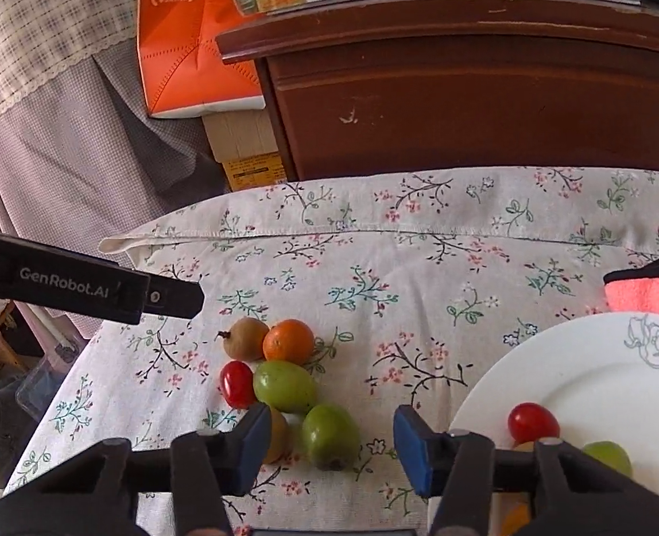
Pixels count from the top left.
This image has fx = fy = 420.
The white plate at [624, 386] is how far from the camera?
Approx. 17.5 centimetres.

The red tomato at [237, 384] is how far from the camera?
Approx. 23.0 centimetres.

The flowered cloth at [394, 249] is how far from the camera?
Approx. 32.4 centimetres.

